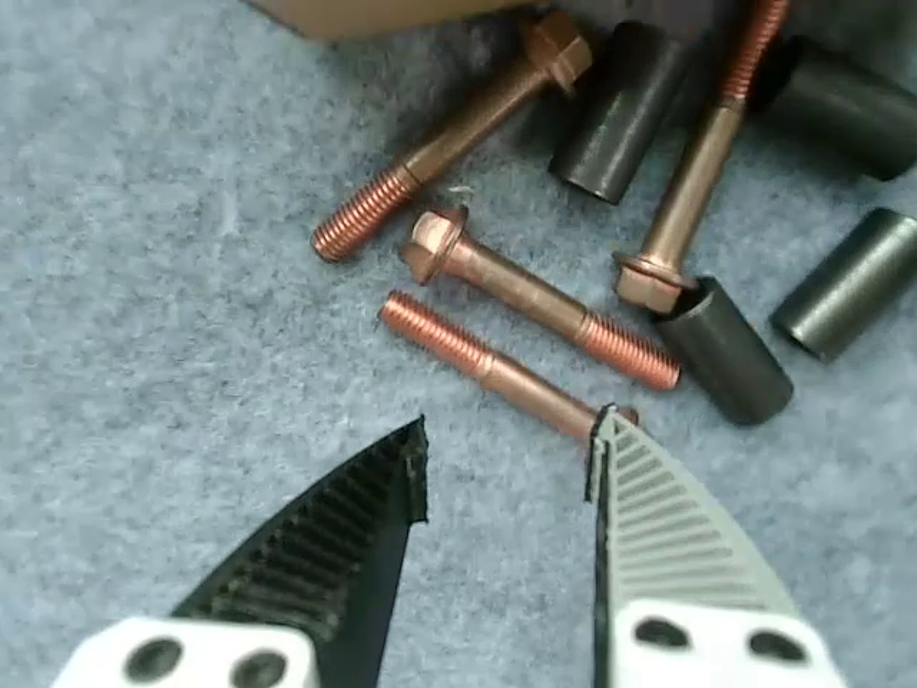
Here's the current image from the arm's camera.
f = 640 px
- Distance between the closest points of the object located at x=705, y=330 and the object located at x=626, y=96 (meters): 0.028
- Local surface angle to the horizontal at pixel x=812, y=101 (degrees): 15
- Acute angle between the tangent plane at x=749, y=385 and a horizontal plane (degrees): 0
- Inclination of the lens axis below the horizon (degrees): 73
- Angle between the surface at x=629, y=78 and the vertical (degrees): 75
